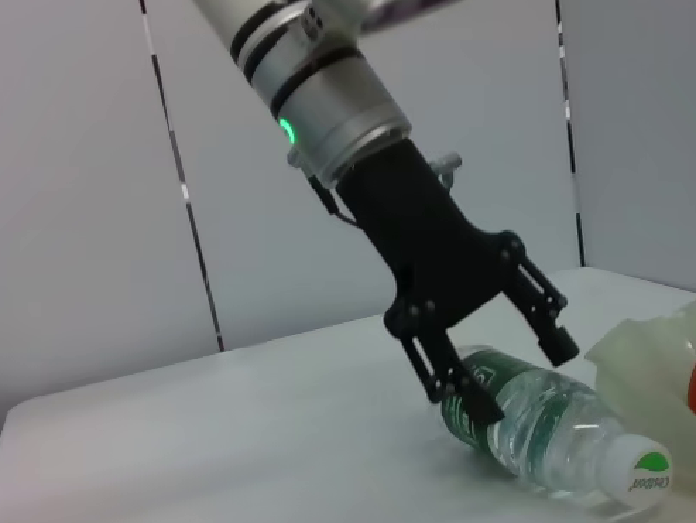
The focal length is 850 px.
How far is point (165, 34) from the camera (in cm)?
78.1
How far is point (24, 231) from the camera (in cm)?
77.5
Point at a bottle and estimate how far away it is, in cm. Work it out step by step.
Location: (558, 438)
Edge pixels: (540, 485), (578, 381)
Size in the image = √((578 − 540)² + (485 − 381)²) = 111 px
Physical size ≈ 5.8 cm
Depth = focal length × physical size ÷ size in the image = 850 × 5.8 ÷ 111 = 44.4 cm
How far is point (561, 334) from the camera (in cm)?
45.6
